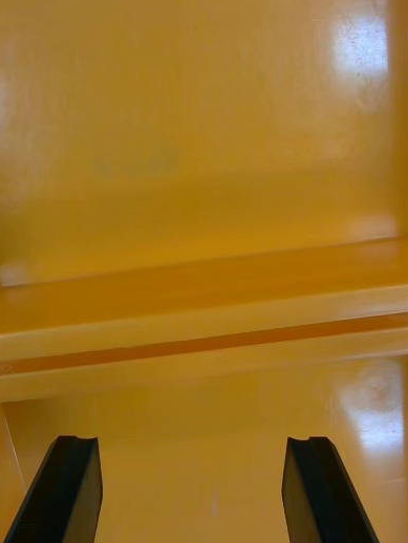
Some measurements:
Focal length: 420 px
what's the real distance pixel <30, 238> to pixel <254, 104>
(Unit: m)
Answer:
Around 0.156 m.
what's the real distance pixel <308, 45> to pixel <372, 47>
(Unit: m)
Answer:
Around 0.036 m.
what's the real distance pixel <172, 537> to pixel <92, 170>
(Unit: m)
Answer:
Around 0.279 m.
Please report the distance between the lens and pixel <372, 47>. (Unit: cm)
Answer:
Around 22.3 cm.
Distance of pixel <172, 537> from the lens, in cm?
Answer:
Around 32.4 cm.
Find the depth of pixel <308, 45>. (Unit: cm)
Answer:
Around 22.2 cm.
